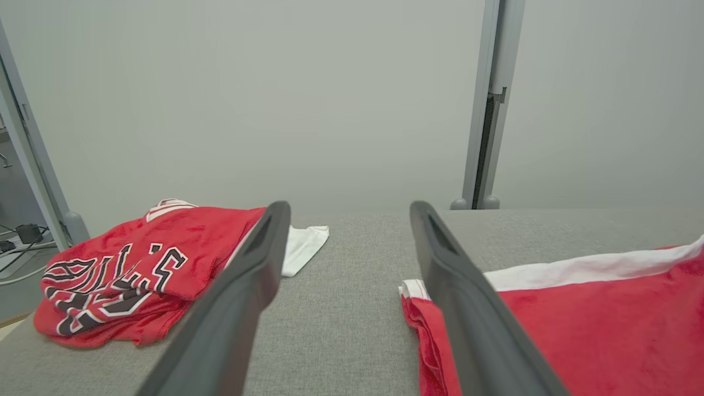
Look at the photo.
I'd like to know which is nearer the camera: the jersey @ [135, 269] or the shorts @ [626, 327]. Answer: the shorts
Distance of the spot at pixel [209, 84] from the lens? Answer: 66.8 centimeters
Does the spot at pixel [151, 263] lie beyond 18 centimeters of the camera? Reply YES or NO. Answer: YES
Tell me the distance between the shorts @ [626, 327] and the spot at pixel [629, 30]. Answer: 68.5 centimeters
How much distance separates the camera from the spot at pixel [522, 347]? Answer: 5.9 centimeters
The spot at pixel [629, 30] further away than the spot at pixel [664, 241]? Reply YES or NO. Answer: YES
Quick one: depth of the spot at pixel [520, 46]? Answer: 63.1 centimeters
